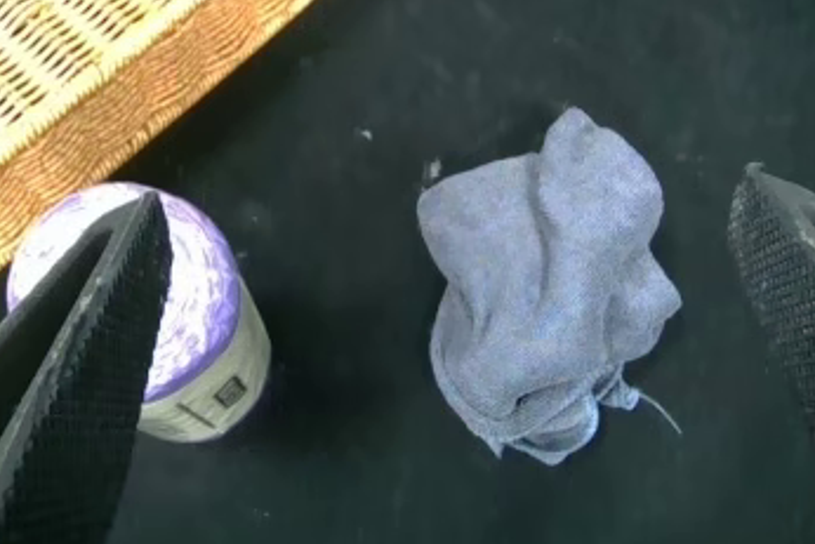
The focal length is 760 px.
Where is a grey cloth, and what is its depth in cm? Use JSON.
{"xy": [561, 302], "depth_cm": 26.6}
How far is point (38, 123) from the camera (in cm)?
26.8
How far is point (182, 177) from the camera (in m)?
0.333
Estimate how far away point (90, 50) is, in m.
0.344
